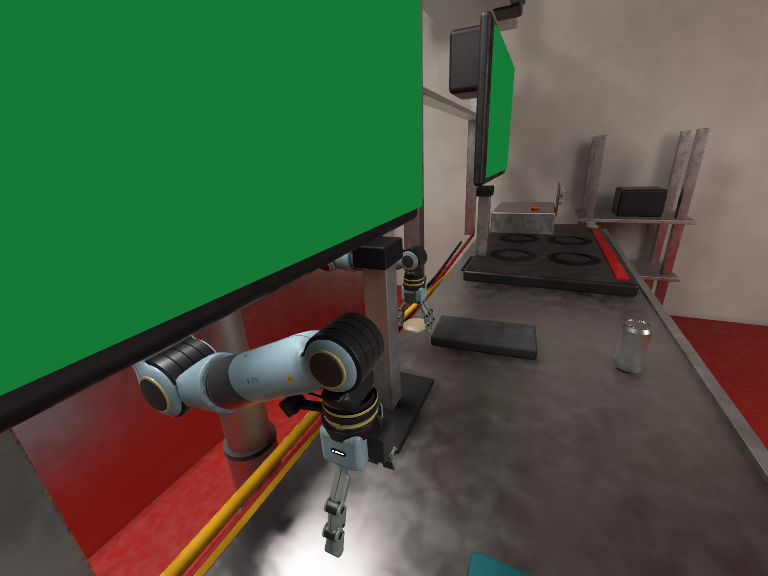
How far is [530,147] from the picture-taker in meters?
3.172

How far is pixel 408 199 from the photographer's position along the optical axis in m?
0.593

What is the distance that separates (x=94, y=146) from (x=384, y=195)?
0.365 m

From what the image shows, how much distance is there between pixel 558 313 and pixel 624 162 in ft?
7.905

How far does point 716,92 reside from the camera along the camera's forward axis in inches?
100.36

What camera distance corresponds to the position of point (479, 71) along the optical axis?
104.4 centimetres

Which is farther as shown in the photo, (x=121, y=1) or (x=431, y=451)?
(x=431, y=451)

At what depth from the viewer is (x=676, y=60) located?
101.48 inches

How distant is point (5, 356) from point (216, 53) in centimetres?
21.6

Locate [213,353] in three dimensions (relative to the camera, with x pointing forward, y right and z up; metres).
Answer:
(0.519, -0.263, -0.101)

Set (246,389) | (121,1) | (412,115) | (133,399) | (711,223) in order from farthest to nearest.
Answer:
1. (711,223)
2. (133,399)
3. (412,115)
4. (246,389)
5. (121,1)

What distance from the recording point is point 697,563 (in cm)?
52.9

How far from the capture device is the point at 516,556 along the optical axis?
1.806ft

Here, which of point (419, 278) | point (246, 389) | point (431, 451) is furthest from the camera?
point (419, 278)

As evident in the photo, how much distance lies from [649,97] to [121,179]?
12.187 feet

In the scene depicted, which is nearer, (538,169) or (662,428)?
(662,428)

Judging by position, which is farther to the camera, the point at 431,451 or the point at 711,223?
the point at 711,223

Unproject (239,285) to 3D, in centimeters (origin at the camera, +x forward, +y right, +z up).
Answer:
(27.2, -11.7, 0.2)

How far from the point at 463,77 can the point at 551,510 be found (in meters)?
1.435

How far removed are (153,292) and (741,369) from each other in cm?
348.6

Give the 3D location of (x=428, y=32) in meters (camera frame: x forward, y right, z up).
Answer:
(3.190, 0.422, 2.425)

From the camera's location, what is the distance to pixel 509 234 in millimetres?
2365

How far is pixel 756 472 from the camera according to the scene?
667 millimetres
